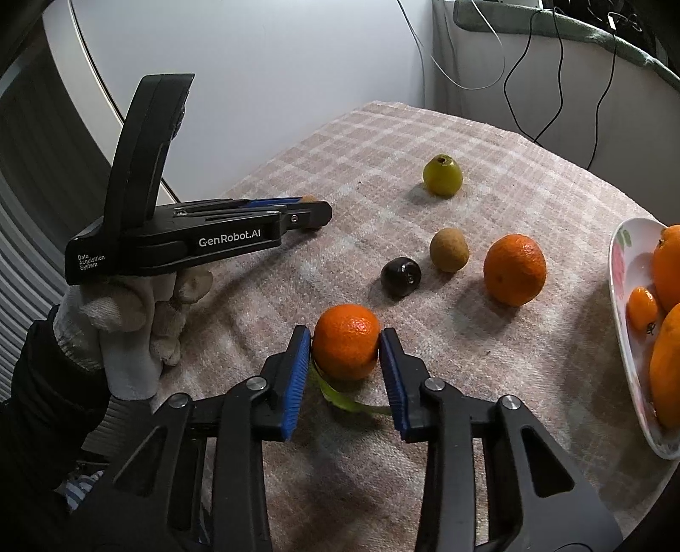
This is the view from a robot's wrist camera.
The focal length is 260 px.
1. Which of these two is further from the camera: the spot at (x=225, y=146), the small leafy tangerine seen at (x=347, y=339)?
The spot at (x=225, y=146) is more distant.
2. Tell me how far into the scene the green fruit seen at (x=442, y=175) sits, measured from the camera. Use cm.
Roughly 18.8 cm.
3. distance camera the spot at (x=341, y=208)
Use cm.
The depth is 21.8 cm.
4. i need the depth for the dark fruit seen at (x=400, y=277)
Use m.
About 0.148 m from the camera.
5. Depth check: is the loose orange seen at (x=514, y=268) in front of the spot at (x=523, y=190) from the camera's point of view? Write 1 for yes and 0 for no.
1
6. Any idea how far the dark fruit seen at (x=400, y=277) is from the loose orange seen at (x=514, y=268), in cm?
Somewhere around 6.5 cm.
